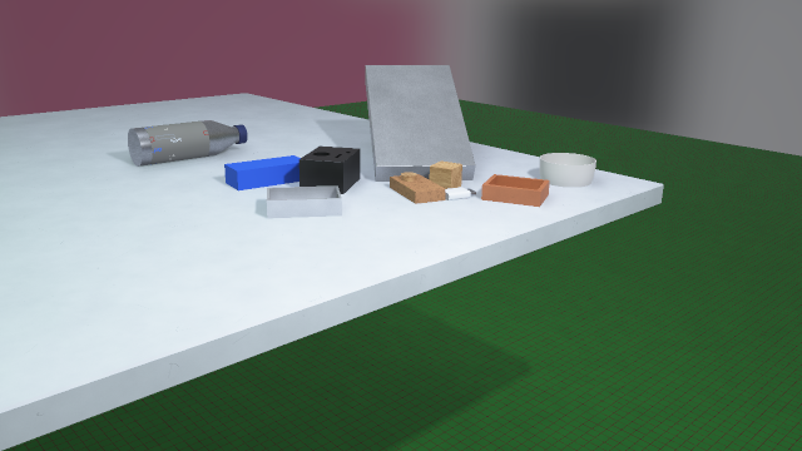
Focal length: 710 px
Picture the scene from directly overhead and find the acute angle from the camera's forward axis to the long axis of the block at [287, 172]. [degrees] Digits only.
55
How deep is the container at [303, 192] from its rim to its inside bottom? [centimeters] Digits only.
1.8
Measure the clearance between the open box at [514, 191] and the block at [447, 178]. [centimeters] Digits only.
4.1
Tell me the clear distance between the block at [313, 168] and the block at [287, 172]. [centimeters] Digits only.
0.6
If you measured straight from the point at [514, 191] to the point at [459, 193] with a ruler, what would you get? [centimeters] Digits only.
6.9
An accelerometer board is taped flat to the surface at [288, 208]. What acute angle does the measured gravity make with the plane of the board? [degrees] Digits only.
0
